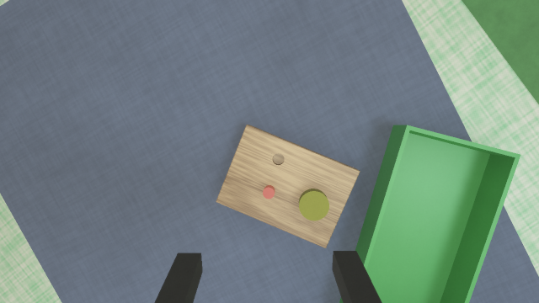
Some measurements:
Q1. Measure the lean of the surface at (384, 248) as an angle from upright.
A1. Roughly 90 degrees

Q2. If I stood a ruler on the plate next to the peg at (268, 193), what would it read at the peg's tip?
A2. Roughly 0.008 m

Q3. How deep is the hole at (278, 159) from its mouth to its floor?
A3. Roughly 0.006 m

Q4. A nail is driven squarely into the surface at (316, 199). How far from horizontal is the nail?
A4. Roughly 90 degrees

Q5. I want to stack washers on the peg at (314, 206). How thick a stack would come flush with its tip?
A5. Roughly 0.009 m

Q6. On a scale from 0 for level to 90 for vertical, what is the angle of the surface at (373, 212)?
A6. Roughly 90 degrees

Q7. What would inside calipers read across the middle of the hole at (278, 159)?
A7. Roughly 0.008 m

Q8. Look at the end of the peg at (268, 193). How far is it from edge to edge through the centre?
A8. Roughly 0.008 m

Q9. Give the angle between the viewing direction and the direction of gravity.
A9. Roughly 6 degrees

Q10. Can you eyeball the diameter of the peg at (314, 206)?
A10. Roughly 0.021 m

